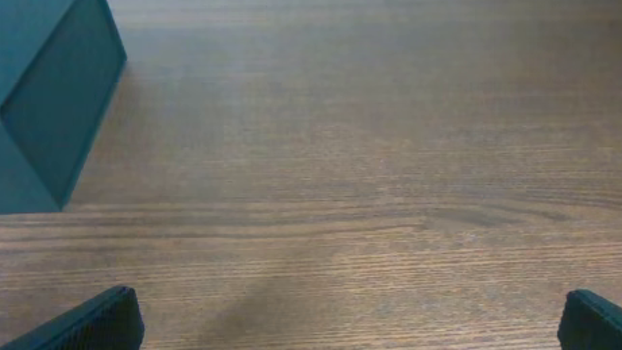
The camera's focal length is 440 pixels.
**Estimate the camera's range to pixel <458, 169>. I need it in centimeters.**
31.5 centimeters.

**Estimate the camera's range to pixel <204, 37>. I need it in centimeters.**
45.1 centimeters.

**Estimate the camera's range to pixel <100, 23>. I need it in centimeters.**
36.7 centimeters.

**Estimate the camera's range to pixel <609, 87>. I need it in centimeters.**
38.1 centimeters.

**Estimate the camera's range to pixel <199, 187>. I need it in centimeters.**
31.1 centimeters.

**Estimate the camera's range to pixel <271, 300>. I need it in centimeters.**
25.2 centimeters.

